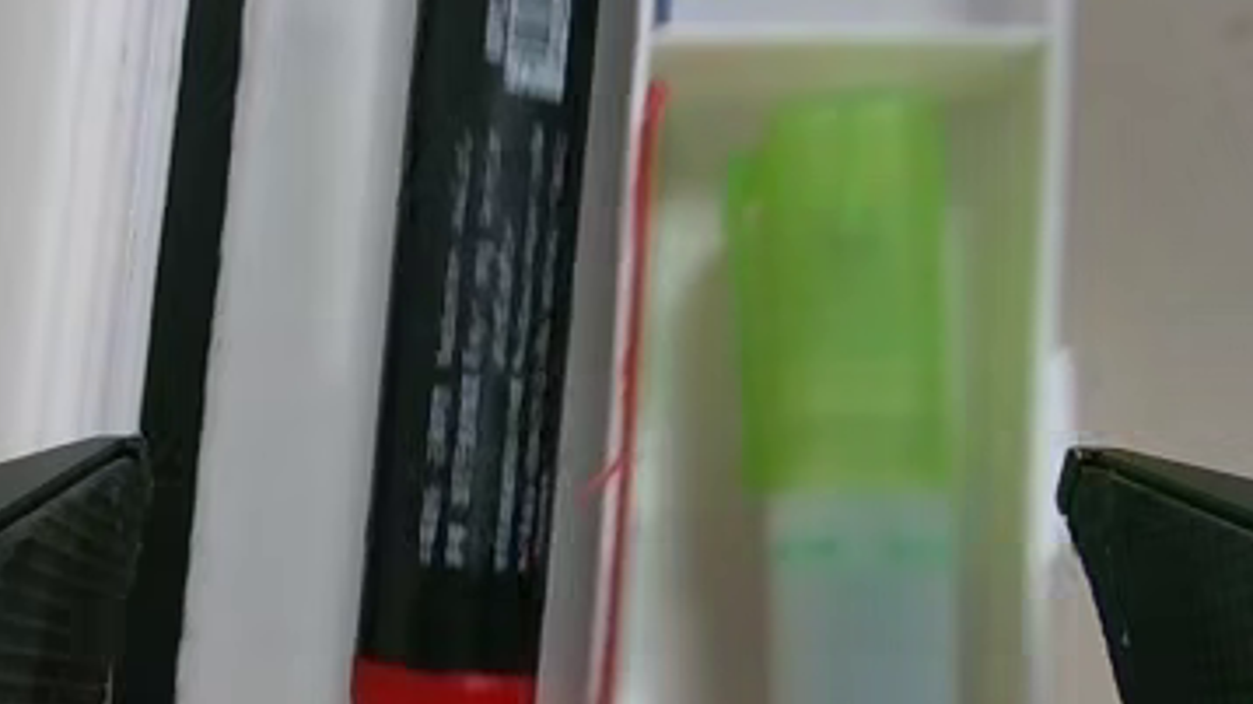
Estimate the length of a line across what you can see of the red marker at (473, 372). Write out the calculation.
True size ≈ 1.8 cm
Edges: (387, 364), (565, 381)
Apparent size = √((565 − 387)² + (381 − 364)²) = 179 px
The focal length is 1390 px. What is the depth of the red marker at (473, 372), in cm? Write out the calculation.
Depth = focal length × true size ÷ apparent size = 1390 × 1.8 ÷ 179 = 14.0 cm
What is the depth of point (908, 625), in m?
0.126
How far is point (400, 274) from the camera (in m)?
0.143
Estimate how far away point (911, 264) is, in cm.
12.9
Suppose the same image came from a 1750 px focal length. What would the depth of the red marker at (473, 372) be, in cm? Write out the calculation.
Depth = focal length × true size ÷ apparent size = 1750 × 1.8 ÷ 179 = 17.6 cm
